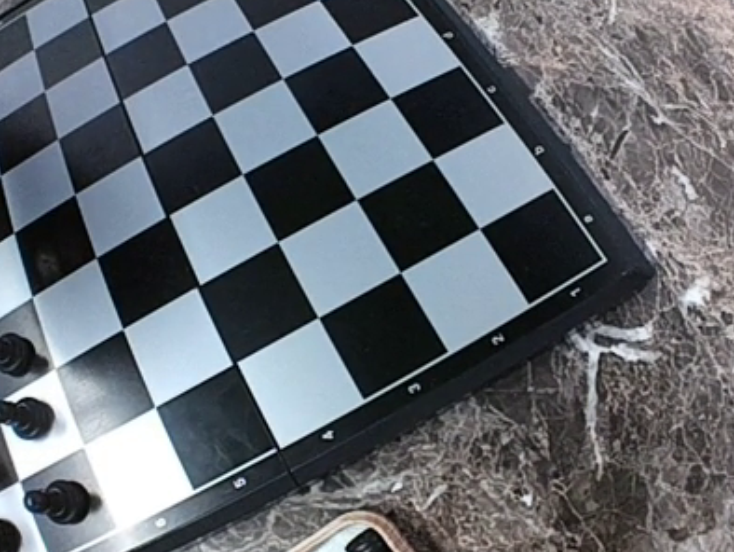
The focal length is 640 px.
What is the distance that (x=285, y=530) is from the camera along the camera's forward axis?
208 millimetres

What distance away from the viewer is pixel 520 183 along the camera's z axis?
22.3 centimetres

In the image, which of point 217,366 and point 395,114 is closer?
point 217,366

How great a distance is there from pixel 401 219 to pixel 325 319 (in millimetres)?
44

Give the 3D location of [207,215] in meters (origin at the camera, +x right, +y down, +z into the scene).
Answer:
(-0.059, -0.022, 0.230)

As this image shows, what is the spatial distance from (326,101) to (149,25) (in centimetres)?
9.9

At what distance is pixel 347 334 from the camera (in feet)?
0.69

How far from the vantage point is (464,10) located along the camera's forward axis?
0.894 ft

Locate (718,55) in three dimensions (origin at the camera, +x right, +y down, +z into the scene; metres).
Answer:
(0.163, -0.103, 0.255)

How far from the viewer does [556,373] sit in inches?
8.55

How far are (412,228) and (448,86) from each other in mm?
61

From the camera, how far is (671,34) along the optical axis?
26.0cm

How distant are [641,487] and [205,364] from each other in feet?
0.52

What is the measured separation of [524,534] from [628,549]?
0.124 ft

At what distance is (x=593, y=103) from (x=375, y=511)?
0.18 meters

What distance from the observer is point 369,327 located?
0.695 ft

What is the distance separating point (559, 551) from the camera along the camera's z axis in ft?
0.65

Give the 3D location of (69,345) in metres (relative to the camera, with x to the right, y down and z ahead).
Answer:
(-0.110, 0.026, 0.219)

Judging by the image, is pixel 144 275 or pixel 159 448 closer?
pixel 159 448

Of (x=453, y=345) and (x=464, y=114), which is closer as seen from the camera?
(x=453, y=345)

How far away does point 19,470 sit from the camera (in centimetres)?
20.5
